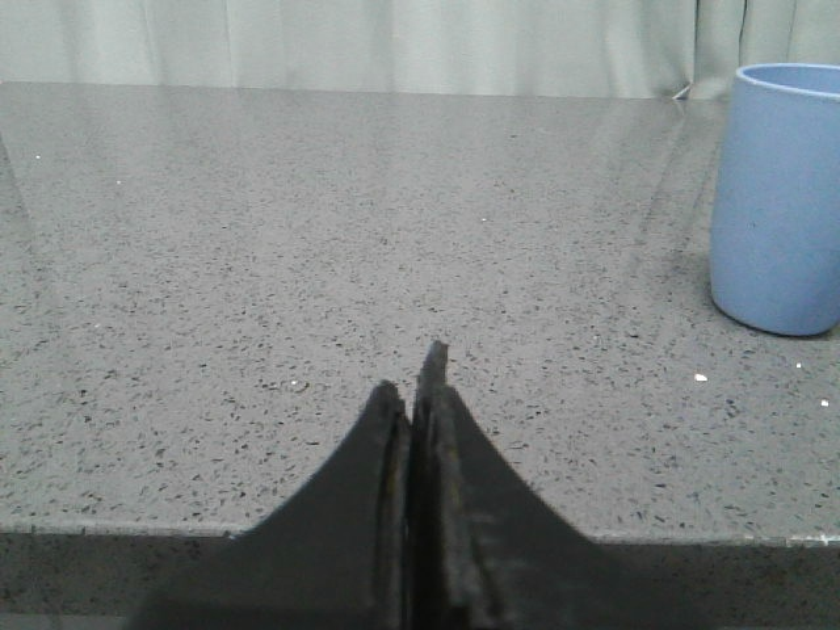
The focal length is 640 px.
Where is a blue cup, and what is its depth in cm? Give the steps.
Pixel: (775, 259)
Endpoints: (775, 64), (775, 332)
Size in pixels = 332 − 64 = 268 px
Real size ≈ 11.9 cm
Distance = focal length × real size ÷ size in pixels = 640 × 11.9 ÷ 268 = 28.4 cm
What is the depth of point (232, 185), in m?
0.451
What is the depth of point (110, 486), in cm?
19.9
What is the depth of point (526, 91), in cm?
75.5
